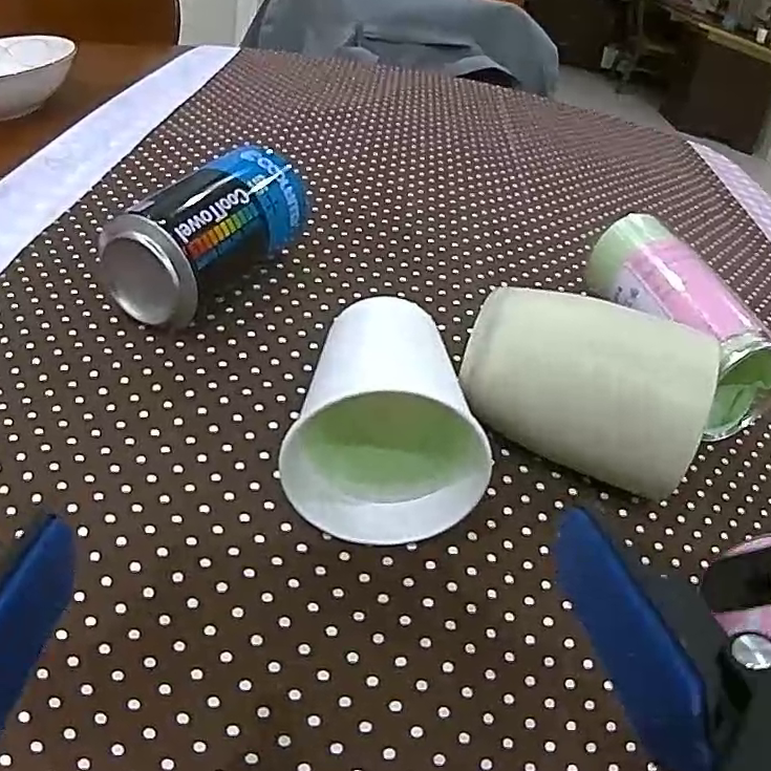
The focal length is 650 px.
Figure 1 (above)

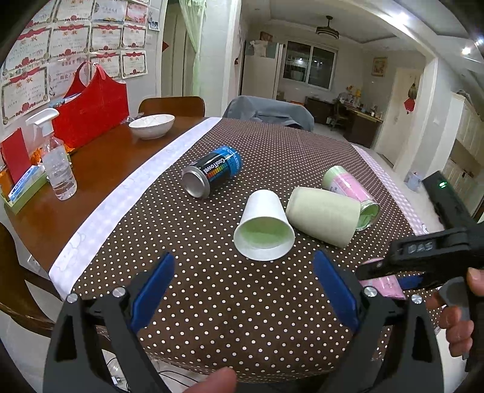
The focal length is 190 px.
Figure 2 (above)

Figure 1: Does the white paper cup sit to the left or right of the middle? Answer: right
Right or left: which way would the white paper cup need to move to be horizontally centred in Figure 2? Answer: left
